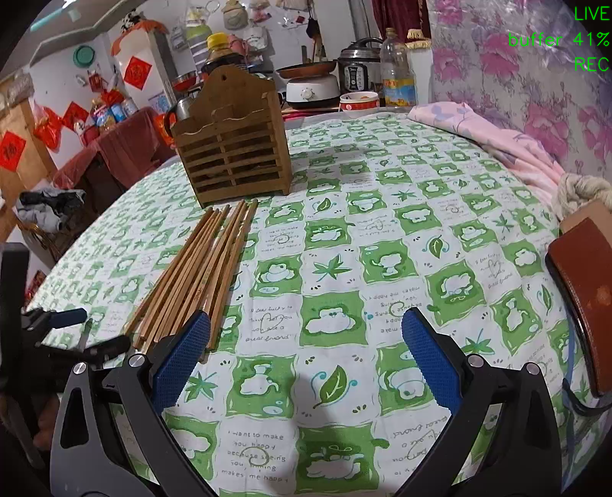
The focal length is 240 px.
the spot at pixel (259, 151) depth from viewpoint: 280 mm
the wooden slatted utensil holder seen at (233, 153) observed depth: 278 mm
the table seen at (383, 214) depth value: 232 mm
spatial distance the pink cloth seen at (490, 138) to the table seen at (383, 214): 310 mm
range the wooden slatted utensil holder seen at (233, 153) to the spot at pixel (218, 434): 296 mm
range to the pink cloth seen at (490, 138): 297 mm
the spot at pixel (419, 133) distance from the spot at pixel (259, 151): 354 mm
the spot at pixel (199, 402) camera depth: 118 mm
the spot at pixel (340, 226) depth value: 232 mm
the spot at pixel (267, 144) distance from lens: 269 mm
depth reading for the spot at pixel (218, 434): 101 mm
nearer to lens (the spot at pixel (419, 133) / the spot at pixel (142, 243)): The spot at pixel (142, 243)
